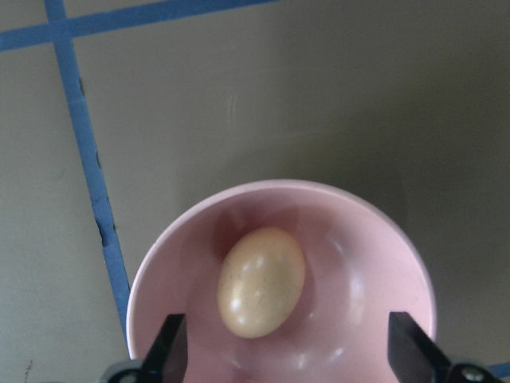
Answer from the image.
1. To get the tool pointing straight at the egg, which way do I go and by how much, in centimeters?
You'd go 1.1 cm left and 1.3 cm up.
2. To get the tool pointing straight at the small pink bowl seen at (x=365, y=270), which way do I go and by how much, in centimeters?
You'd go 4.3 cm right and 1.5 cm up.
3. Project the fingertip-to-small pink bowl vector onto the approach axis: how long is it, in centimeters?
Around 2.9 cm to go.
